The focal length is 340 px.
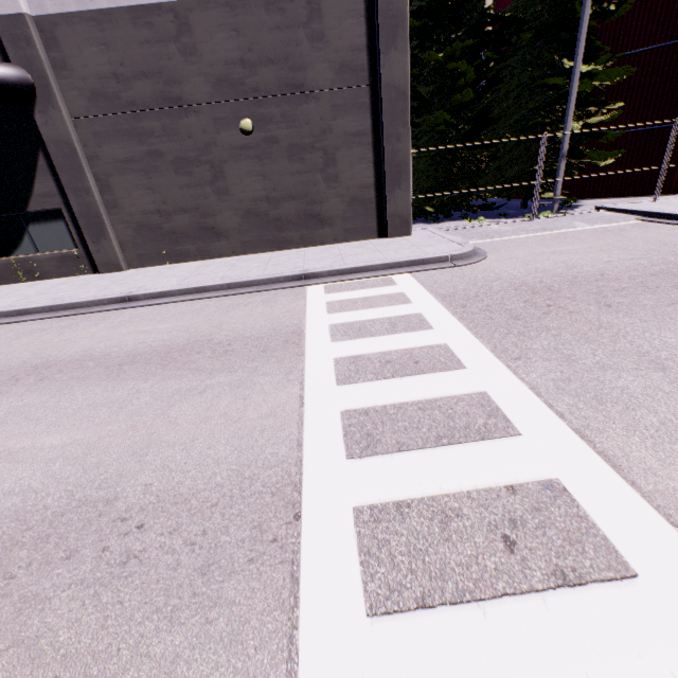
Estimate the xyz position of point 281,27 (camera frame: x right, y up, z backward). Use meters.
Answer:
(-1.77, 9.54, -10.37)

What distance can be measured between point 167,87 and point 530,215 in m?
14.4

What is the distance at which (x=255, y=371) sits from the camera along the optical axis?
543 centimetres

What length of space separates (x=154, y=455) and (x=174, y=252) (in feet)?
35.9

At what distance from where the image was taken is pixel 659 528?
2.58m

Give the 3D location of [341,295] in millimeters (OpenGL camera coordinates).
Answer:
(66, 1089, -8398)

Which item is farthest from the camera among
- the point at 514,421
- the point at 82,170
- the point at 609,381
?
the point at 82,170

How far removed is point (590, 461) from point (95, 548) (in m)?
4.54

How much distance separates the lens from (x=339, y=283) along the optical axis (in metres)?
9.33

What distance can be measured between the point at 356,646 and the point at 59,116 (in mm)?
15252

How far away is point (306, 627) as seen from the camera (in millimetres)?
2254

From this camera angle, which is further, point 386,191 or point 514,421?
point 386,191

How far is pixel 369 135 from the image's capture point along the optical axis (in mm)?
11766

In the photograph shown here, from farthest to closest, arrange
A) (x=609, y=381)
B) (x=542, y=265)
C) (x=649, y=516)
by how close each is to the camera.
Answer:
(x=542, y=265) → (x=609, y=381) → (x=649, y=516)

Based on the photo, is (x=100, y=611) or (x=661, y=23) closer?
(x=100, y=611)

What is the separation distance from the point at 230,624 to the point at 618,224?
15964 millimetres

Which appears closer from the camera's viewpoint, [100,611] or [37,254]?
[100,611]

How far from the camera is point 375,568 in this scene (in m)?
2.54

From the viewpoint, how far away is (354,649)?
212 centimetres

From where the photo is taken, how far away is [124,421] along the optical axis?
4.59 meters

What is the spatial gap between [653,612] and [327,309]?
634 centimetres

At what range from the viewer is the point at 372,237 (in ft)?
43.5

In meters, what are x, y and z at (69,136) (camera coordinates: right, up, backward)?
(-8.69, 6.54, -10.92)
